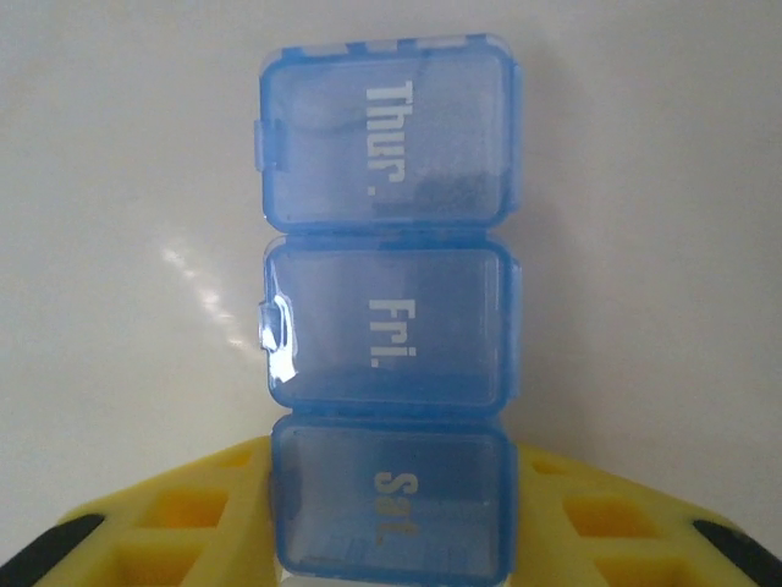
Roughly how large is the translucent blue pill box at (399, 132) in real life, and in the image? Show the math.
True size ≈ 4.1 cm
Edge pixels: (256, 137), (520, 129)
Size in the image = √((520 - 256)² + (137 - 129)²) = 264 px
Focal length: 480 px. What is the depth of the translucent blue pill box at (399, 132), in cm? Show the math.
Distance = focal length × true size / size in the image = 480 × 4.1 / 264 = 7.5 cm
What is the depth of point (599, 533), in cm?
7.1
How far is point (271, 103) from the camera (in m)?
0.076
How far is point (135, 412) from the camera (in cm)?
10.5
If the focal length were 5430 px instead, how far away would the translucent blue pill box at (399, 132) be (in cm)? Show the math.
Distance = focal length × true size / size in the image = 5430 × 4.1 / 264 = 84.3 cm
